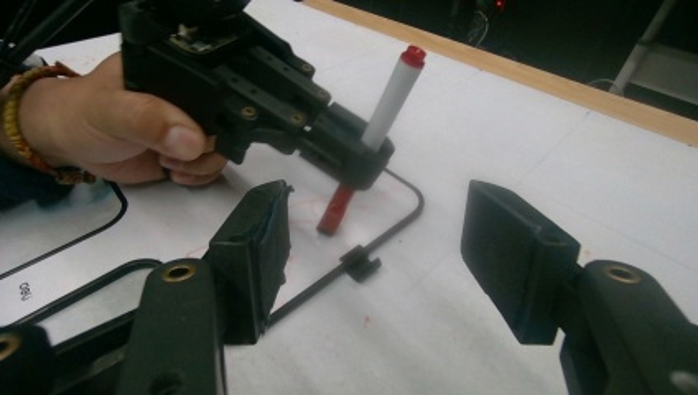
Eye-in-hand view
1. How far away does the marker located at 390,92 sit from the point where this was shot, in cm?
~16 cm
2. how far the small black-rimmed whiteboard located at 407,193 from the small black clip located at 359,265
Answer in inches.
~3 in
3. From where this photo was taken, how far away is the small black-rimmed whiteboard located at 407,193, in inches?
~10 in
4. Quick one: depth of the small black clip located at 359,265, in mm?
~205 mm
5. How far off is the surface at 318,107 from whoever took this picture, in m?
~0.18 m
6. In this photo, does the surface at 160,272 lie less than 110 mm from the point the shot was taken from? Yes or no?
Yes
